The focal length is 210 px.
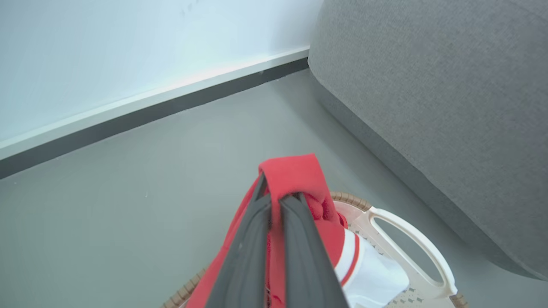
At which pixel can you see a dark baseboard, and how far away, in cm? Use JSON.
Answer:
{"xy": [162, 109], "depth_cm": 43.0}

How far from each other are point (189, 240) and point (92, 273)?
13.9 cm

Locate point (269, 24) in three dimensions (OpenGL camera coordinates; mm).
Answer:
(-12, 295, -435)

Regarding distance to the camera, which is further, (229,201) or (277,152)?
(277,152)

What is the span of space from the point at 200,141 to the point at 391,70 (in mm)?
361

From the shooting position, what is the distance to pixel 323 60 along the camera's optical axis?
1.257 ft

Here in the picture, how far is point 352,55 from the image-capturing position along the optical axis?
0.333 m

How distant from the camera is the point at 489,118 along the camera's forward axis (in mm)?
228

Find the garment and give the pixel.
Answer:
(372,278)

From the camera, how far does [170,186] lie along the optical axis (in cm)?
37.0

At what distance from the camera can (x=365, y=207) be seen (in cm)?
24.4

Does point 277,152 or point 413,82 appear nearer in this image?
point 413,82

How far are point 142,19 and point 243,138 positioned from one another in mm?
259

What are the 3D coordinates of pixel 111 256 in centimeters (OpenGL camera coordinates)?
(-24.7, -14.3, -29.9)

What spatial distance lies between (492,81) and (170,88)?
490mm

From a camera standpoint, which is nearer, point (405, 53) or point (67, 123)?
point (405, 53)

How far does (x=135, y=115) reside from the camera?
15.88 inches

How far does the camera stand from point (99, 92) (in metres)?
0.340

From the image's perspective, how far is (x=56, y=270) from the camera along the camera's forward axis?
10.88 inches
